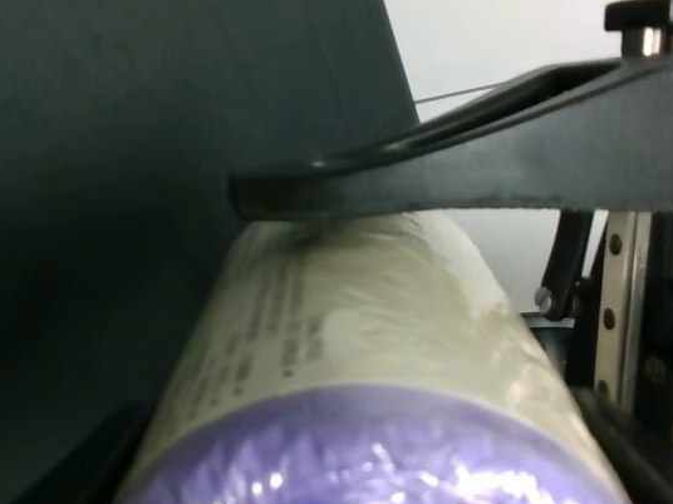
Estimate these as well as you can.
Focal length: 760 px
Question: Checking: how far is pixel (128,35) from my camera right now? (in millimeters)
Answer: 409 mm.

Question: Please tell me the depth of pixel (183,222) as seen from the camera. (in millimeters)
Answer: 434 mm.

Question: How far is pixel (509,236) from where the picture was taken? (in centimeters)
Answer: 73 cm.

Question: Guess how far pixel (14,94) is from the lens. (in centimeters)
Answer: 35 cm.

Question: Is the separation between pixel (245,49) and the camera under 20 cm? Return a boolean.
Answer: False

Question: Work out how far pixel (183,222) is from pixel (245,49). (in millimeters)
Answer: 131 mm.

